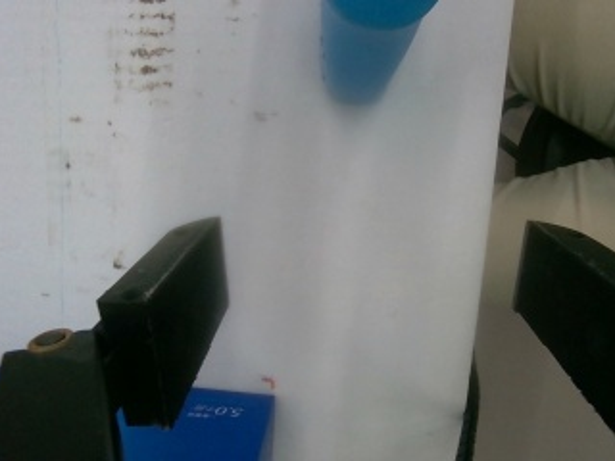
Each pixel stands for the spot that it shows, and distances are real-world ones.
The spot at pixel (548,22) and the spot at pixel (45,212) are 46.2 cm apart.
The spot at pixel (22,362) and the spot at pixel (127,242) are 24.6 cm apart.
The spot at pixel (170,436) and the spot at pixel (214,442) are 2.7 cm apart.
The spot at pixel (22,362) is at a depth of 6.5 cm.
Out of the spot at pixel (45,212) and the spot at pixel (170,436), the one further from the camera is the spot at pixel (45,212).
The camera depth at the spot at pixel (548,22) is 38.3 cm.
